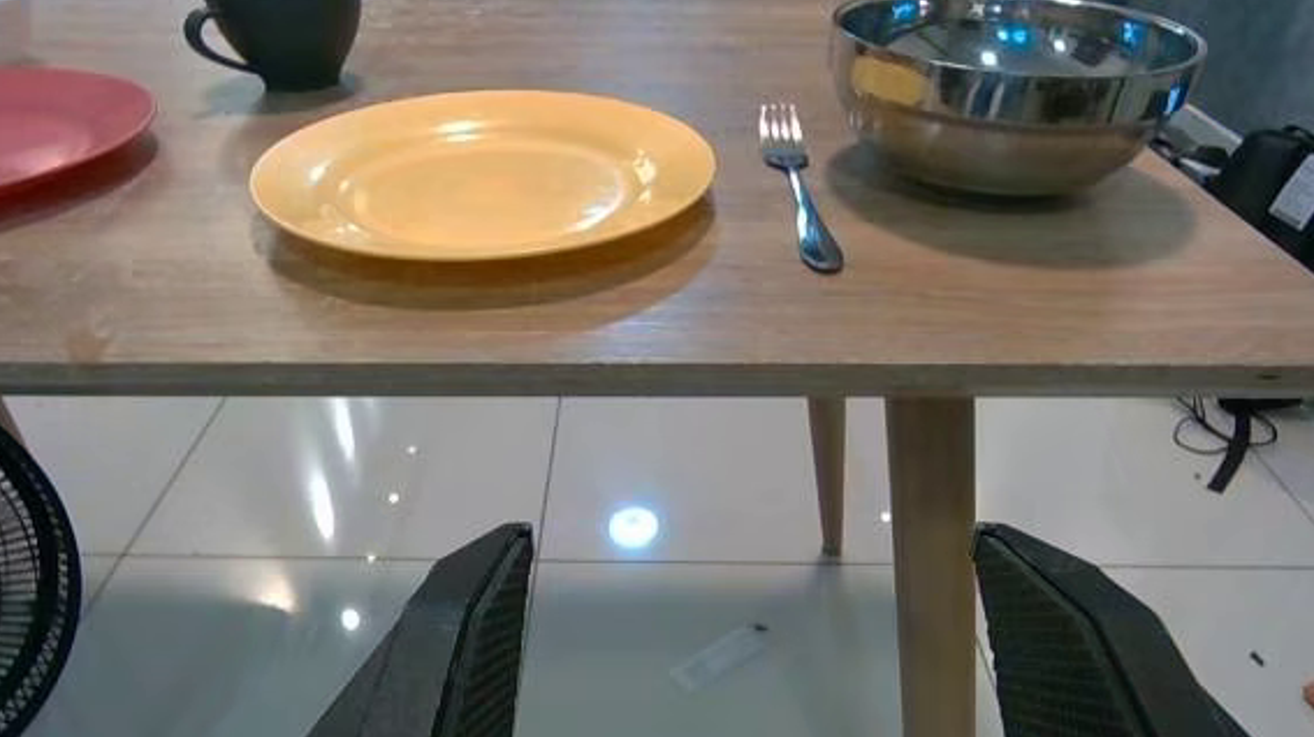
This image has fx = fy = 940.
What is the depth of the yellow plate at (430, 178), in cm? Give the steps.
Real size ≈ 20.0 cm
Opposite edges: (251, 189), (713, 161)
Apparent size = √((713 − 251)² + (189 − 161)²) = 463 px
Distance from the camera = focal length × real size / apparent size = 940 × 20.0 / 463 = 40.6 cm
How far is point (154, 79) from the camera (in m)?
0.58
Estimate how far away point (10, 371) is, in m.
0.32
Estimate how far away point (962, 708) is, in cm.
56.3
